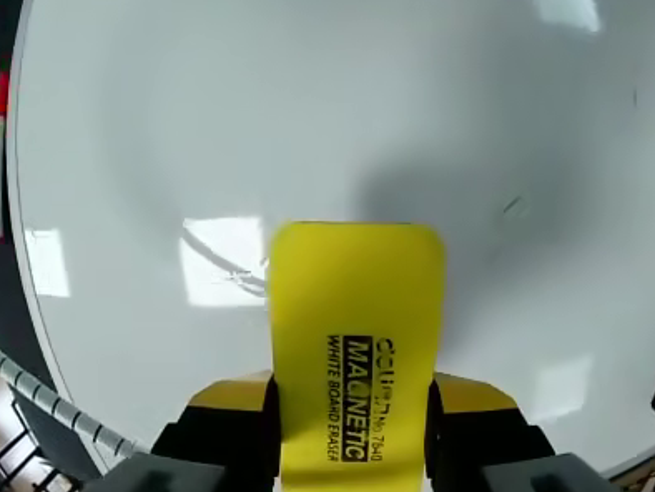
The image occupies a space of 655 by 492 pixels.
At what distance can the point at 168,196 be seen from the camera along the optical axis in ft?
0.58

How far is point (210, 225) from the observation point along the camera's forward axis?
17.9 centimetres

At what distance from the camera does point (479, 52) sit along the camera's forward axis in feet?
0.49

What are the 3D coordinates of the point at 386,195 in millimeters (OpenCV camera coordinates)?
(29, -25, 168)

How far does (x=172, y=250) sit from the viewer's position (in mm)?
184

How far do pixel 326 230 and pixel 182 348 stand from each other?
153 mm

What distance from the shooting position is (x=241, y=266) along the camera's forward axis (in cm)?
18.2

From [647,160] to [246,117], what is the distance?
245mm

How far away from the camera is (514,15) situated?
0.463 feet

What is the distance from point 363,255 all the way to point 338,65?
0.369ft

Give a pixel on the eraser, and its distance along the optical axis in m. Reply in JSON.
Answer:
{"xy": [356, 369], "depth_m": 0.092}

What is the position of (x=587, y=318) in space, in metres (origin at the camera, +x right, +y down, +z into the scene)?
(0.161, 0.048, 0.172)

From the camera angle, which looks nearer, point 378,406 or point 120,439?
point 378,406

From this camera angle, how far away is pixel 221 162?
0.563 feet

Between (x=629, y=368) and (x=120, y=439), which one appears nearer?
(x=629, y=368)

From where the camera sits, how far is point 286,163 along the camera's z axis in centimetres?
16.9

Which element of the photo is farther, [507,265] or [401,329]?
[507,265]

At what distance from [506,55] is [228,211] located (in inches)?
6.66
